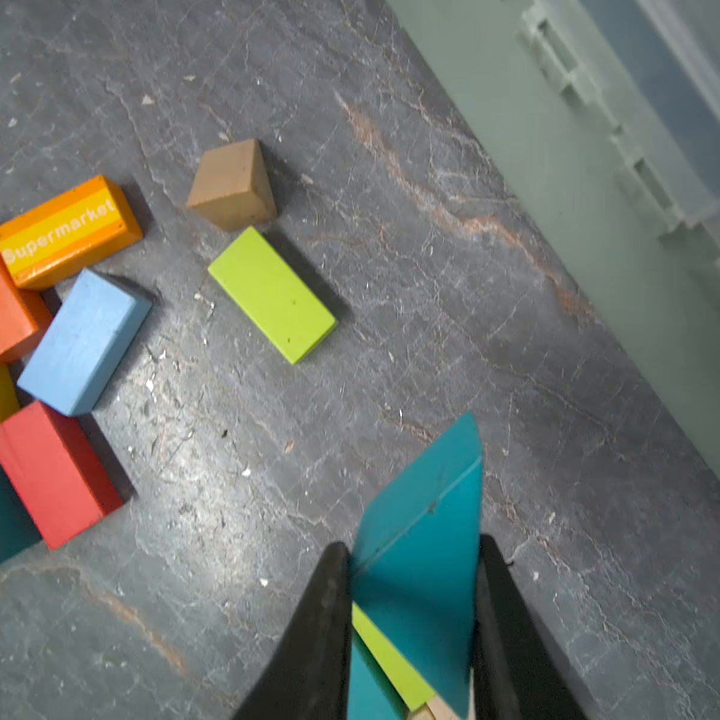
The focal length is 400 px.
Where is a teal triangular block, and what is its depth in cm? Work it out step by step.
Position in the image: (419, 533)
Edge pixels: (351, 558), (476, 565)
Apparent size = sqrt((476 - 351)^2 + (565 - 558)^2) = 125 px
Real size ≈ 2.6 cm
Distance = focal length * real size / apparent size = 400 * 2.6 / 125 = 8.3 cm
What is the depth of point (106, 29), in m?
0.208
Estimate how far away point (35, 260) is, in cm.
18.9
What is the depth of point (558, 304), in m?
0.217
